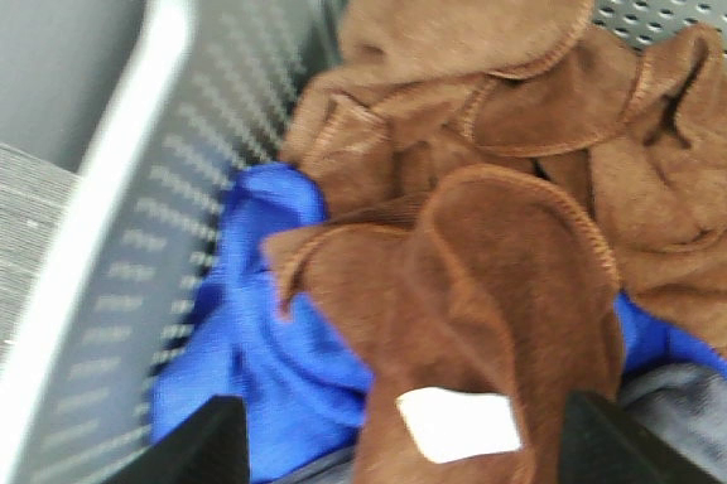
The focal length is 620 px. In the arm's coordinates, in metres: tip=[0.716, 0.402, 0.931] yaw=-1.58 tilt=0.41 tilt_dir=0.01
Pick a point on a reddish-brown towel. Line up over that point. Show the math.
Reddish-brown towel: at (506, 252)
Going straight down, the gripper lands at: (398, 386)
Gap right in the picture ≈ 0.039 m
Gap up in the picture ≈ 0.045 m
Picture right, in the arm's axes = (cos(yaw), sin(yaw)) = (cos(-1.58), sin(-1.58)) = (-0.009, -1.000)
Picture up, in the arm's axes = (-sin(yaw), cos(yaw)) = (1.000, -0.009)
Move = gap right · picture right + gap up · picture up = 0.039 · (-0.009, -1.000) + 0.045 · (1.000, -0.009) = (0.045, -0.039) m
Target = tip + move = (0.716, 0.402) + (0.045, -0.039) = (0.761, 0.363) m
Distance to move = √(0.045² + (-0.039)²) = 0.060 m
Lined up to begin with (within 0.02 m)? 0.060 ≥ 0.02, so no
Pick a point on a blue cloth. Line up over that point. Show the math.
Blue cloth: at (253, 366)
Going straight down, the gripper lands at: (398, 386)
Gap right in the picture ≈ -0.055 m
Gap up in the picture ≈ 0.001 m
Picture right, in the arm's axes = (cos(yaw), sin(yaw)) = (cos(-1.58), sin(-1.58)) = (-0.009, -1.000)
Picture up, in the arm's axes = (-sin(yaw), cos(yaw)) = (1.000, -0.009)
Move = gap right · picture right + gap up · picture up = -0.055 · (-0.009, -1.000) + 0.001 · (1.000, -0.009) = (0.001, 0.055) m
Target = tip + move = (0.716, 0.402) + (0.001, 0.055) = (0.717, 0.457) m
Distance to move = √(0.001² + 0.055²) = 0.055 m
Lined up to begin with (within 0.02 m)? 0.055 ≥ 0.02, so no
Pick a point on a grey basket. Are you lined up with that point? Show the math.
Grey basket: at (189, 190)
Going straight down, the gripper lands at: (398, 386)
Gap right in the picture ≈ -0.072 m
Gap up in the picture ≈ 0.063 m
Picture right, in the arm's axes = (cos(yaw), sin(yaw)) = (cos(-1.58), sin(-1.58)) = (-0.009, -1.000)
Picture up, in the arm's axes = (-sin(yaw), cos(yaw)) = (1.000, -0.009)
Move = gap right · picture right + gap up · picture up = -0.072 · (-0.009, -1.000) + 0.063 · (1.000, -0.009) = (0.064, 0.071) m
Target = tip + move = (0.716, 0.402) + (0.064, 0.071) = (0.780, 0.473) m
Distance to move = √(0.064² + 0.071²) = 0.096 m
Lined up (within 0.02 m)? 0.096 ≥ 0.02, so no
